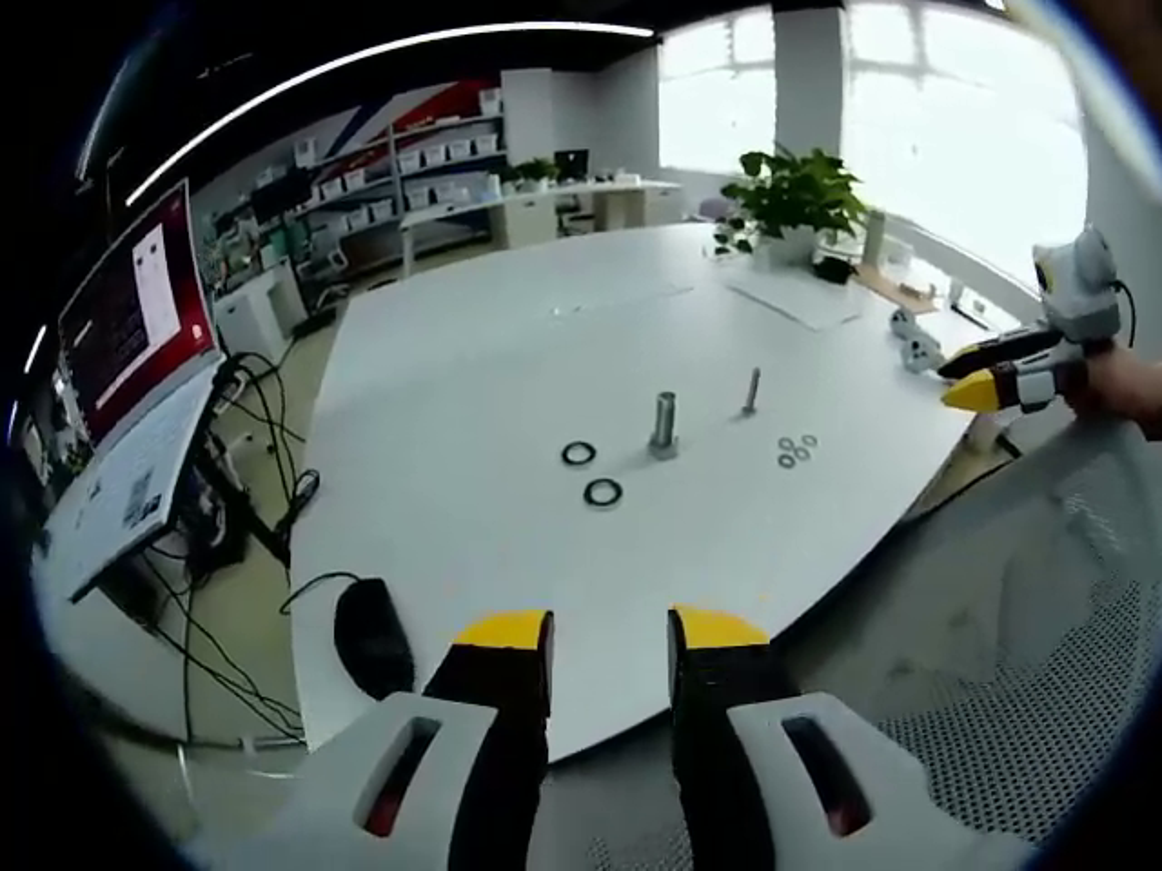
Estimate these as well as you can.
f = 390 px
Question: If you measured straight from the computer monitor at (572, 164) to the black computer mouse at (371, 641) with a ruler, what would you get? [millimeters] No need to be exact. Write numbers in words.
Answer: Four thousand one hundred thirty-nine millimetres.

